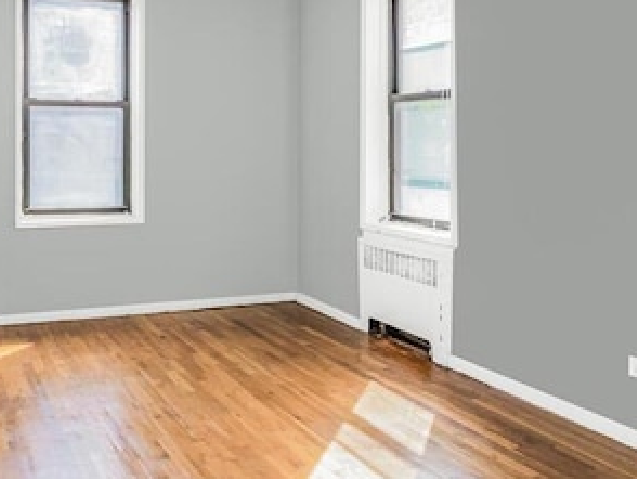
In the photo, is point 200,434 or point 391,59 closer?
point 200,434

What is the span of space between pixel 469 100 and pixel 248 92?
2061 millimetres

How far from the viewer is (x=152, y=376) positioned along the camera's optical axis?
4.09 meters

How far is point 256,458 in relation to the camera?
3135 millimetres

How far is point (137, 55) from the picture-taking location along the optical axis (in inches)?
205

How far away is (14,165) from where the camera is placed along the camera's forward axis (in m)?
4.85

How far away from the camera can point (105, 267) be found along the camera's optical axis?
17.3ft

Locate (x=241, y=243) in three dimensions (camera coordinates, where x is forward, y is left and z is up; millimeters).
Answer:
(5790, 602, -24)

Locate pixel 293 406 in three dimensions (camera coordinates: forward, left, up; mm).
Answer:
(3740, 136, -780)

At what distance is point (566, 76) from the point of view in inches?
141

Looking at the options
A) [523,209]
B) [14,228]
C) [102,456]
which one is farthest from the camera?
[14,228]

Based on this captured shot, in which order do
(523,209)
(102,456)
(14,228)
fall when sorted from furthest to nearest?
(14,228) → (523,209) → (102,456)

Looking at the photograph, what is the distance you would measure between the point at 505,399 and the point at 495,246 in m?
0.75

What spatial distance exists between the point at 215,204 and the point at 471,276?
2.15 m

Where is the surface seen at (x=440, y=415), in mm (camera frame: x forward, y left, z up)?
(3709, -538, -785)

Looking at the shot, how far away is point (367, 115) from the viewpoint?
5044mm

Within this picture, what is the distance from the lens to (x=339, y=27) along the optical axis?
5297 millimetres

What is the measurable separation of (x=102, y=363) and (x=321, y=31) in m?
2.86

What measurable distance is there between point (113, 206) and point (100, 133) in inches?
21.8

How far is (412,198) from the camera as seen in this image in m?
4.95

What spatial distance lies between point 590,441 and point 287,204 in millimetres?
3010

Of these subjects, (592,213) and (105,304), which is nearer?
(592,213)
